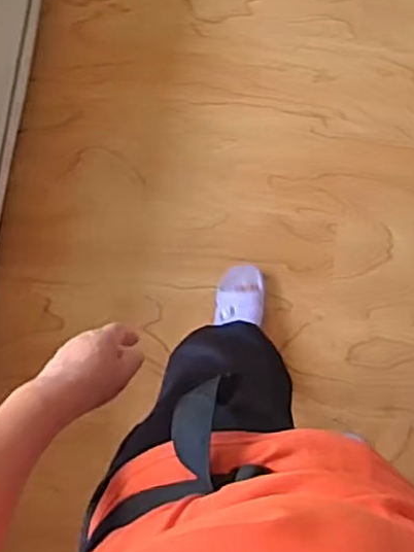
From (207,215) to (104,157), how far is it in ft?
0.81

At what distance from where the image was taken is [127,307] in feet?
4.39

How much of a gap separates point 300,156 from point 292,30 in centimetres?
27.3

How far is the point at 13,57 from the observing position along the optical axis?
48.47 inches

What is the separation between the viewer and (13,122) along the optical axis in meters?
1.28

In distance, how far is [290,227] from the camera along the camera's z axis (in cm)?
129.0

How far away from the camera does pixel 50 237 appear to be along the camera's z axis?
1.34 meters

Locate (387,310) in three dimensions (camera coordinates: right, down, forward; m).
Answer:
(0.368, 0.069, 1.273)

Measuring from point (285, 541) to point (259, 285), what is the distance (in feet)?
3.36

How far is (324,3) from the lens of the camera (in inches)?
52.97

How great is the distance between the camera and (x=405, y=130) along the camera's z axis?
131.4cm

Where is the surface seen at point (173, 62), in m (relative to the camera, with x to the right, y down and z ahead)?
(-0.069, -0.455, 1.346)

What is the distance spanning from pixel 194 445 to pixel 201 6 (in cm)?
112.3

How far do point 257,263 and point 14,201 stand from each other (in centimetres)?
49.4

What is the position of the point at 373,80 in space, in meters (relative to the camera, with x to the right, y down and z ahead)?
(0.354, -0.418, 1.298)

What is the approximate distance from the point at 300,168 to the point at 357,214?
0.16 m

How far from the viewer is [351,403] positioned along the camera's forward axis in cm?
126.6

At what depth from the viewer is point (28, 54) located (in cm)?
129.6
